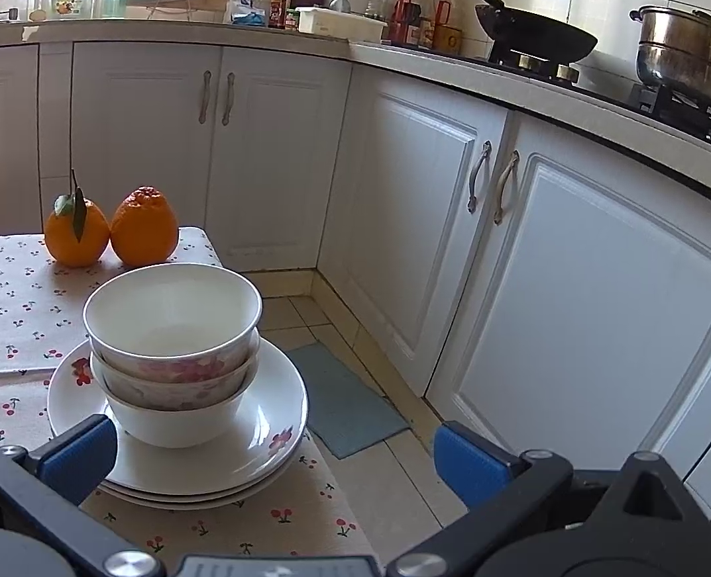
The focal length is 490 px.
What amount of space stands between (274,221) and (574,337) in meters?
0.967

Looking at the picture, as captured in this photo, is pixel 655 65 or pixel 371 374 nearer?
pixel 655 65

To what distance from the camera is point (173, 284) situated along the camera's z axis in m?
0.322

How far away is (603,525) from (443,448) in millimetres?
70

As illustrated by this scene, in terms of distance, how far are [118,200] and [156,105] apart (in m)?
0.278

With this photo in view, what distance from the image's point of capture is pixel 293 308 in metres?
1.573

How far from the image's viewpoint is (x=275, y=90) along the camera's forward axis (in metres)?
1.255

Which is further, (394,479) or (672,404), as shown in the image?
(394,479)

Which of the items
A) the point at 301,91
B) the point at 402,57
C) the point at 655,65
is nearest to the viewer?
the point at 655,65

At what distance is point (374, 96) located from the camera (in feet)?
4.048

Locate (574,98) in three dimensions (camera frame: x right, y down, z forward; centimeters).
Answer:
(34.6, -29.0, 67.0)

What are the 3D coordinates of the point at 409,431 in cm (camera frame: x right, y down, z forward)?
(13.9, 35.2, 118.7)

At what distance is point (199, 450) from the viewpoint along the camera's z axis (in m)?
0.303

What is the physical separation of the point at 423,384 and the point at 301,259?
639mm

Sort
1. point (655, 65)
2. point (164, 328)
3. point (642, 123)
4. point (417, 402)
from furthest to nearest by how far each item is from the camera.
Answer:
point (417, 402), point (655, 65), point (642, 123), point (164, 328)

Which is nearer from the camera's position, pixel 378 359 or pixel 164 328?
pixel 164 328

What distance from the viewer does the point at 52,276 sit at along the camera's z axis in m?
0.480

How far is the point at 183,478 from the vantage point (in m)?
0.279

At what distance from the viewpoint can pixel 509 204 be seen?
88.5 cm

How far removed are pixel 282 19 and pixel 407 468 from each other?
143.3 cm

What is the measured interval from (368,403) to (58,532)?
123.1cm

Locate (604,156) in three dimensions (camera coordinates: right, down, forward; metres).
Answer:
(0.399, -0.207, 0.690)

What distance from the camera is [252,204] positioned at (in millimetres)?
1403
